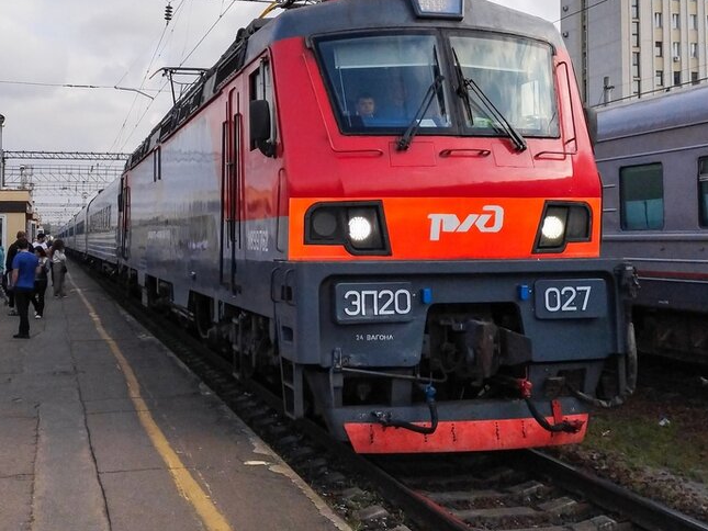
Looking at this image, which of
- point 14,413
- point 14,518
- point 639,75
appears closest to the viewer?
point 14,518

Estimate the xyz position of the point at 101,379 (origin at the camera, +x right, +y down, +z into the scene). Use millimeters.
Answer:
(-2810, 1261, 11203)

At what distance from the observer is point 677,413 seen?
999 centimetres

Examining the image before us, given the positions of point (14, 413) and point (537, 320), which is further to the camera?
point (14, 413)

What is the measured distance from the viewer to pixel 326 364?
21.2ft

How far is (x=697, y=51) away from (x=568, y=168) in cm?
7683

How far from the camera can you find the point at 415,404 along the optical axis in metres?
6.66

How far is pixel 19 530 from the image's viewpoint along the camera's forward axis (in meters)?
5.56

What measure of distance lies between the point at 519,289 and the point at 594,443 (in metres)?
2.19

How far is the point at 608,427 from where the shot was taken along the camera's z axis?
9.17 m

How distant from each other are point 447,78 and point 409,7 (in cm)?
62

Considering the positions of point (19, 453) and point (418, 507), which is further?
point (19, 453)

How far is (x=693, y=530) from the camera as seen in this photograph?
5626 millimetres

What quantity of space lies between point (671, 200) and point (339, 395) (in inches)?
250

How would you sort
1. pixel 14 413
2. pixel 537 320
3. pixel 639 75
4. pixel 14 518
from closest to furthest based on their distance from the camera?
pixel 14 518, pixel 537 320, pixel 14 413, pixel 639 75

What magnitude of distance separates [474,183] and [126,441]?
3406 mm

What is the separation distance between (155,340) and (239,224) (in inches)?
300

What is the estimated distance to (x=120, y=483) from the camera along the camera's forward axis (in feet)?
21.7

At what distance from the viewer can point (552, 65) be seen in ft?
24.7

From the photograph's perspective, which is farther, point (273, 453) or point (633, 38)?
point (633, 38)

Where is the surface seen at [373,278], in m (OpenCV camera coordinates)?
(0.12, 0.08, 6.51)

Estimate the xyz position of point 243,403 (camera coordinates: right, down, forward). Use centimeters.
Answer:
(-113, 139, 1032)

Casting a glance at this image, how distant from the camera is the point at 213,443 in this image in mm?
7949
